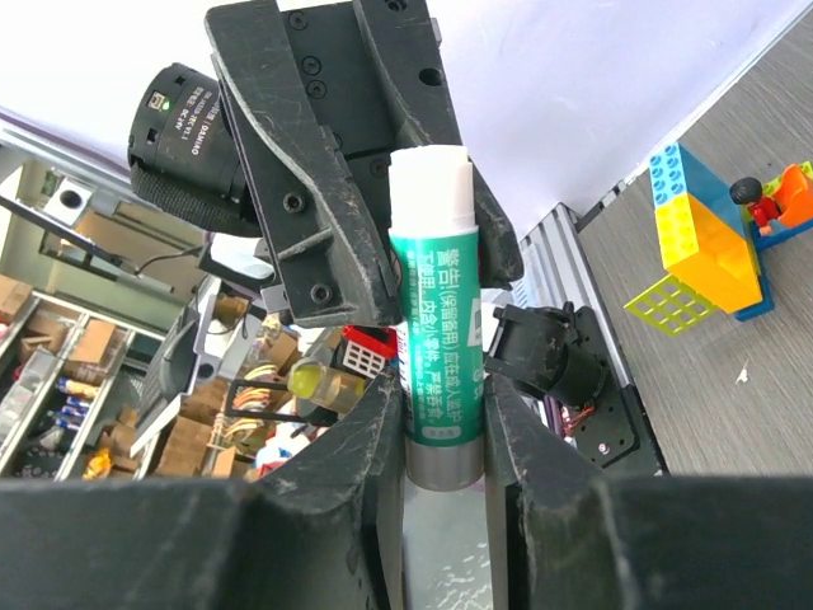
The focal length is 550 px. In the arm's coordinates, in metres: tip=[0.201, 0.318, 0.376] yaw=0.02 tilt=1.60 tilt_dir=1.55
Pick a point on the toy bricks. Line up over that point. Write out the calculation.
Toy bricks: pixel (709, 248)
Spot straight below the gripper: right of the picture
Offset right in the picture: about 0.003 m
Offset up in the picture: about 0.242 m
Picture right, in the arm's axes = (cos(yaw), sin(yaw)) = (cos(0.02), sin(0.02)) = (1.000, 0.020)
Picture up, in the arm's axes = (-sin(yaw), cos(yaw)) = (-0.020, 1.000)
Move = offset right * picture right + offset up * picture up = 0.003 * (1.000, 0.020) + 0.242 * (-0.020, 1.000) = (-0.002, 0.242) m
Target = tip + move = (0.201, 0.318) + (-0.002, 0.242) = (0.199, 0.560) m
Length of the move = sqrt((-0.002)^2 + 0.242^2) = 0.242 m
Lined up to begin with (within 0.02 m)? 0.242 >= 0.02, so no
